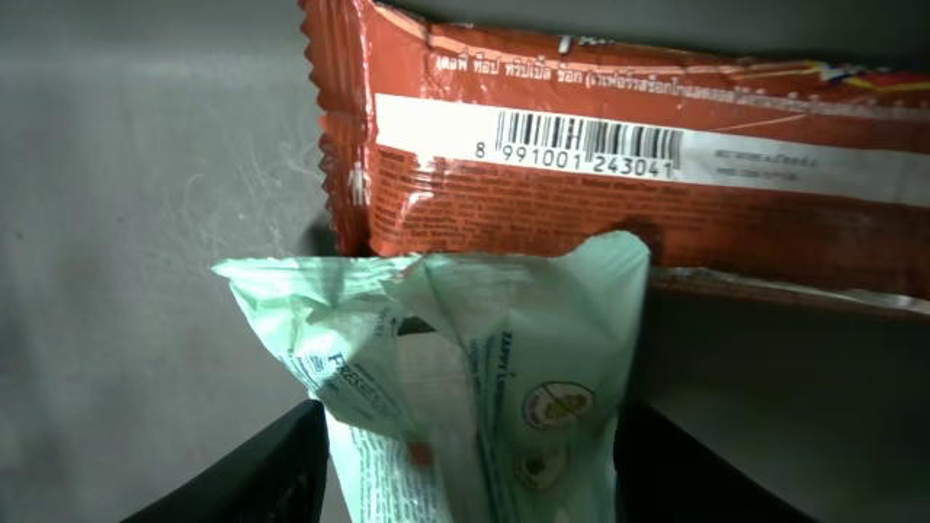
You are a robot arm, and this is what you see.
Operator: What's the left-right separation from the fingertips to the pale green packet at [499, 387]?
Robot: right by 6 mm
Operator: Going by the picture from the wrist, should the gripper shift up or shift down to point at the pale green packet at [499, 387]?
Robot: up
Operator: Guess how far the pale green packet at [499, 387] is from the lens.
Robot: 76 mm
